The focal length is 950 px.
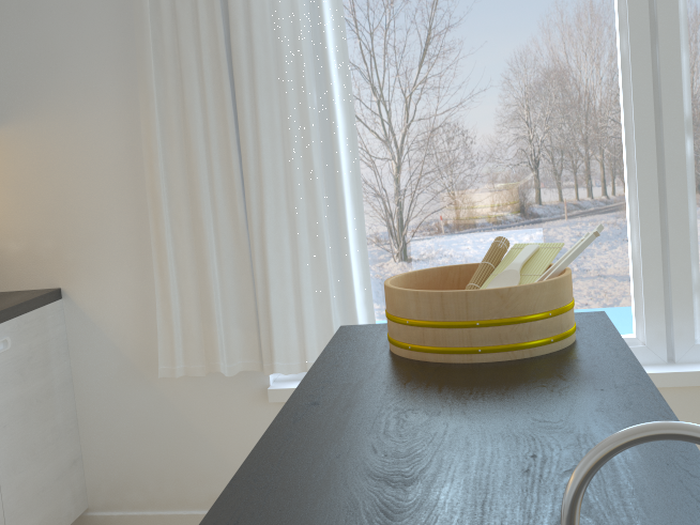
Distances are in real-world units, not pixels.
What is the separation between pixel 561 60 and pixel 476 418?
2030 mm

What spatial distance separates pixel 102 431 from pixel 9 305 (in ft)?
2.18

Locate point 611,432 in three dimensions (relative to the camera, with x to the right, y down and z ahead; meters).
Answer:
(0.36, 0.23, 1.34)

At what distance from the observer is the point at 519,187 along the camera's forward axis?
327 cm

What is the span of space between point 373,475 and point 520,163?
2180mm

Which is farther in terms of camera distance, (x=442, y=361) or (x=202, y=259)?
(x=202, y=259)

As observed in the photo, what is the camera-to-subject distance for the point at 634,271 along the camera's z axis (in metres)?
3.24

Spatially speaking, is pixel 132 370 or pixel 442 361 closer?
pixel 442 361

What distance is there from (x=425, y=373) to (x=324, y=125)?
1.61m

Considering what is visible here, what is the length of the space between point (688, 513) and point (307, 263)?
2.22 m

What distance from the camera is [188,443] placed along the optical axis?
11.3 ft

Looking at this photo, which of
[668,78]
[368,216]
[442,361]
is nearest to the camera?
[442,361]

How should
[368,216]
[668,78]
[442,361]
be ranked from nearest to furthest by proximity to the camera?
[442,361] → [668,78] → [368,216]

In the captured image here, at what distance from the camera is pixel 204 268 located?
3.25 m

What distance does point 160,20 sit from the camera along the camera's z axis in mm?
3198

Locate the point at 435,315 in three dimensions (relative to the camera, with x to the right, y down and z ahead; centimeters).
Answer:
(16, 10, 181)

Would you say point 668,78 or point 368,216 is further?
point 368,216

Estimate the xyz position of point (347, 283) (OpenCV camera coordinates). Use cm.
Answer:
(-1, 7, 320)

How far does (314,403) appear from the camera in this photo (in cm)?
160

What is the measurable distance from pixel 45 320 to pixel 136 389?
1.39ft

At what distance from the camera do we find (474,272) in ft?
7.00

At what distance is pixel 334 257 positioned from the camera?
3.23 metres

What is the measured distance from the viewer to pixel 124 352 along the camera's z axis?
344 cm
